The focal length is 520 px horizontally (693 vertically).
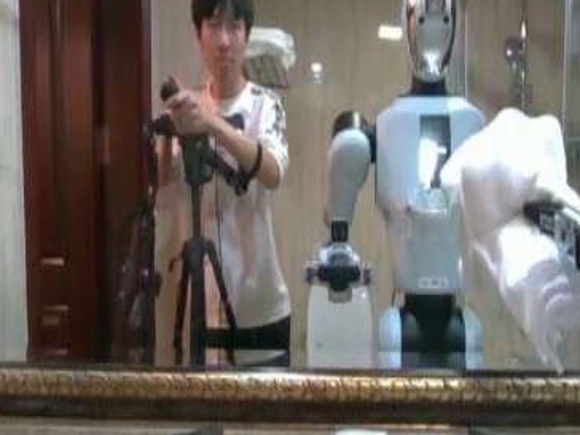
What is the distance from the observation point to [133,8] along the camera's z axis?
76.49 inches

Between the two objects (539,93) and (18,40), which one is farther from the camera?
(539,93)

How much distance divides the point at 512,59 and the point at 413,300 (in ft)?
5.798

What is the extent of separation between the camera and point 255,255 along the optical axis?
1537 millimetres

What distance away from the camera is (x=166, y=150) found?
5.174ft

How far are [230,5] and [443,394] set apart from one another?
125.7 cm

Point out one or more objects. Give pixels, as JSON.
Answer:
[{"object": "towel", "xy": [505, 223]}]

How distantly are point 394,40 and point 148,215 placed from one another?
1.536 m

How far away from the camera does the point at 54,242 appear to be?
189.4 cm

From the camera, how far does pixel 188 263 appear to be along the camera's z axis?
1.534 m

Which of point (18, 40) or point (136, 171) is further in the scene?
point (136, 171)

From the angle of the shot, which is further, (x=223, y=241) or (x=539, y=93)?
(x=539, y=93)

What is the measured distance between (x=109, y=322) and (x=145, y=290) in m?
0.377

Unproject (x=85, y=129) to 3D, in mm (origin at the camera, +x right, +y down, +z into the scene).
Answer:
(-730, -232, 1906)

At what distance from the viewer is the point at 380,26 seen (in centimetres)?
281.9

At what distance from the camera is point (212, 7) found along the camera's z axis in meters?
1.590

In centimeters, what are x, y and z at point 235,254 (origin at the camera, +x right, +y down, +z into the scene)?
(-16.1, 8.3, 153.3)

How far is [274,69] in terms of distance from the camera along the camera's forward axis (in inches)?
83.81
